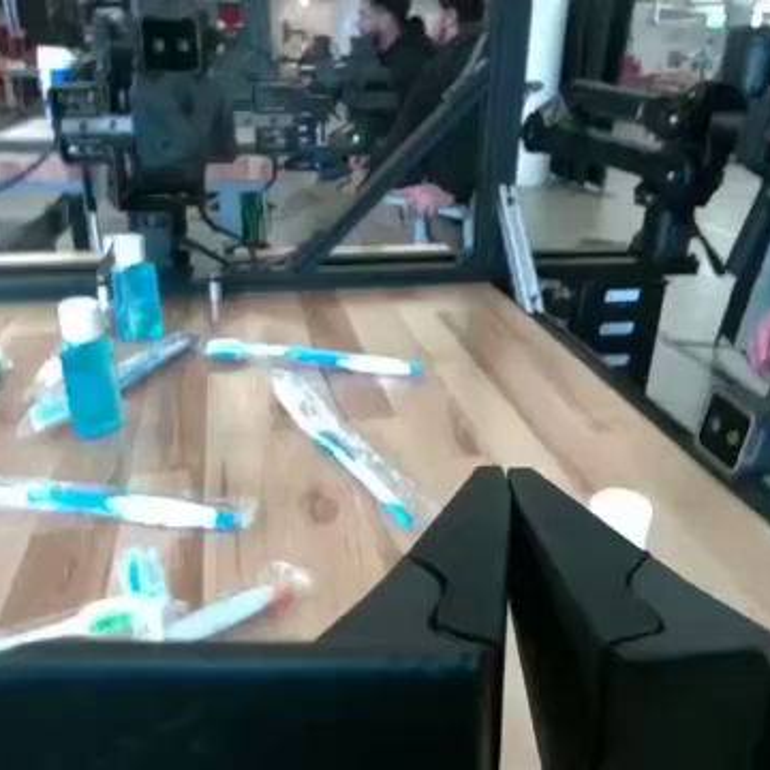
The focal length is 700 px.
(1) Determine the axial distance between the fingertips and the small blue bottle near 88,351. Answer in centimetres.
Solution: 31.6 centimeters
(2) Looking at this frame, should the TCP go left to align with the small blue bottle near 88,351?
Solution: yes
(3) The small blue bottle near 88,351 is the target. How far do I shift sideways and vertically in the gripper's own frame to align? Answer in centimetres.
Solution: 23.3 centimeters left / 6.8 centimeters down
